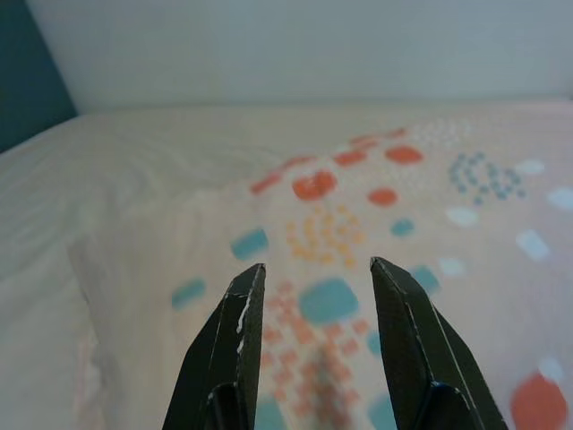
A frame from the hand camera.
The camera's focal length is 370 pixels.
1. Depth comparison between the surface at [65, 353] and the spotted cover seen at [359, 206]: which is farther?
the surface at [65, 353]
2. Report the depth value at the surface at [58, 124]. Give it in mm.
around 864 mm
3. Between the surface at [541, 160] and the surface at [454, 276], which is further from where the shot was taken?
the surface at [541, 160]
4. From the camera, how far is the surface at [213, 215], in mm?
around 286 mm
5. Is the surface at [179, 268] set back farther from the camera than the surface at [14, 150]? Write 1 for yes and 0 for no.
0
